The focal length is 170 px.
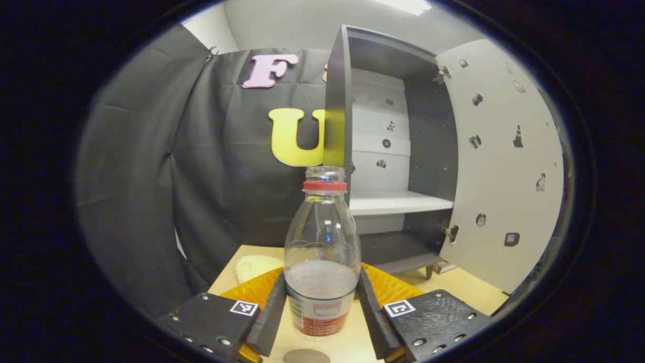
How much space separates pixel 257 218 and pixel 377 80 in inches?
36.12

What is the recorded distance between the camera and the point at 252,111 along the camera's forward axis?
694 mm

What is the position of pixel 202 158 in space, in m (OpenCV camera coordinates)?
(-0.567, -0.125, 0.631)

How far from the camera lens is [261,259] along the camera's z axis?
44.6 cm

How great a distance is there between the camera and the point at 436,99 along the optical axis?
437 mm

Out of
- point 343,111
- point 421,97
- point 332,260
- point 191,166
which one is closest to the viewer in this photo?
point 332,260

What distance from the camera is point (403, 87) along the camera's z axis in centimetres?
63.1

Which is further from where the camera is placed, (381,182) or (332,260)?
(381,182)

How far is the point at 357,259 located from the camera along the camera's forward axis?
105mm

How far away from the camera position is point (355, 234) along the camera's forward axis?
0.110 metres

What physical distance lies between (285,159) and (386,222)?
0.540 meters

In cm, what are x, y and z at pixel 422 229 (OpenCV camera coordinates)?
(39.1, 21.4, 54.6)

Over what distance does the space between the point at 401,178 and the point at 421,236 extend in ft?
0.968

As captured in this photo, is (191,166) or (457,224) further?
(191,166)

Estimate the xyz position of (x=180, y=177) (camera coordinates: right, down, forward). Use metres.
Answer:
(-0.690, -0.029, 0.593)

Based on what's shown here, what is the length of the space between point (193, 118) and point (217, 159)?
1.014 ft

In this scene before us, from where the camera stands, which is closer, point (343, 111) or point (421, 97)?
point (343, 111)

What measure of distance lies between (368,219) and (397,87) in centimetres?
71.6

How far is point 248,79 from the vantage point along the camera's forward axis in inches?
27.07

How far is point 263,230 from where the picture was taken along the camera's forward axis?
2.371ft

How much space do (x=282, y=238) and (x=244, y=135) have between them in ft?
1.901

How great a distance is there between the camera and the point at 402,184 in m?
0.669

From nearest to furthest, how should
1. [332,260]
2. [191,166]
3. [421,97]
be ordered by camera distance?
1. [332,260]
2. [421,97]
3. [191,166]
